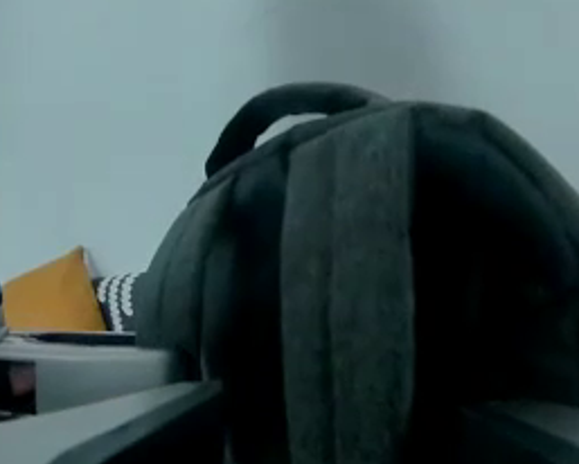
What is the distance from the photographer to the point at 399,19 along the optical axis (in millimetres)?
382

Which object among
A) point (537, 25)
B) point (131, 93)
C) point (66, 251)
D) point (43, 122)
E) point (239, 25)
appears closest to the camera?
point (537, 25)

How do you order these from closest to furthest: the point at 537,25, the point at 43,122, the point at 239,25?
the point at 537,25, the point at 239,25, the point at 43,122

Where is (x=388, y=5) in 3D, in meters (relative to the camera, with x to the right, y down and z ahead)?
(0.124, -0.297, 0.383)

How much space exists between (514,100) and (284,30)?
1.098 feet

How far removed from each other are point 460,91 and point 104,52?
0.702 m

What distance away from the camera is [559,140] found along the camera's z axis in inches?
13.16

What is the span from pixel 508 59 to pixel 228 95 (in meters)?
0.418

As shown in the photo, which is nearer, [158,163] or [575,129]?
[575,129]

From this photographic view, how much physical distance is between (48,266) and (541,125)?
1.110m

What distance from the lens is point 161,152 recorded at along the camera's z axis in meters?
0.650

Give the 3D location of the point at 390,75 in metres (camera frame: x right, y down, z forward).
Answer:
(0.131, -0.208, 0.412)

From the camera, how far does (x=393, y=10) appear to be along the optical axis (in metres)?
0.382

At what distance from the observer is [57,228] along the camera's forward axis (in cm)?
93.4

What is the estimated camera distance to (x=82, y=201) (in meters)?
0.830

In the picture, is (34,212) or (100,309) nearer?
(100,309)

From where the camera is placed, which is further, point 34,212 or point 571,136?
point 34,212

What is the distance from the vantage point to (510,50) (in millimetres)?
331

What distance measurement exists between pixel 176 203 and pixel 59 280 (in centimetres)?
46.4

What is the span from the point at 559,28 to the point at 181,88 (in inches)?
23.22

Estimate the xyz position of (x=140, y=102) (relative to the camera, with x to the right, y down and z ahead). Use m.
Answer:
(-0.300, -0.255, 0.636)

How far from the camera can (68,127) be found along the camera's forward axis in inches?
30.40

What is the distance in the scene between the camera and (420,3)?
14.28 inches
